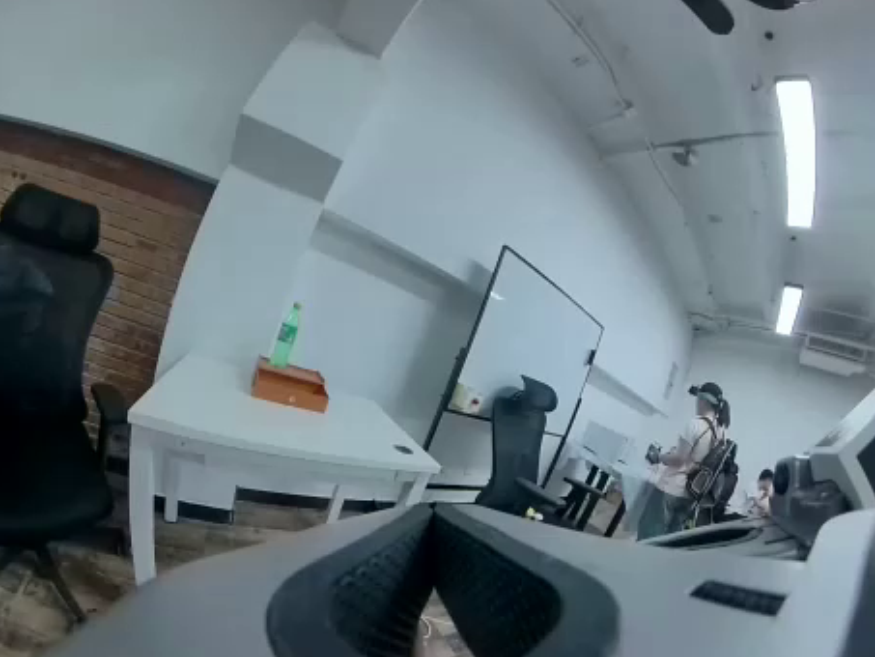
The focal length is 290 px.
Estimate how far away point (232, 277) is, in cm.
95.2
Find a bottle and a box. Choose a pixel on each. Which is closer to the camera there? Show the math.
Bottle: pixel (286, 339), depth ≈ 96.2 cm
Box: pixel (277, 387), depth ≈ 82.5 cm
Depths: 82.5 < 96.2
Closer to the camera: box
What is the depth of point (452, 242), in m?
1.394
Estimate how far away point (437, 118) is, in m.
1.200
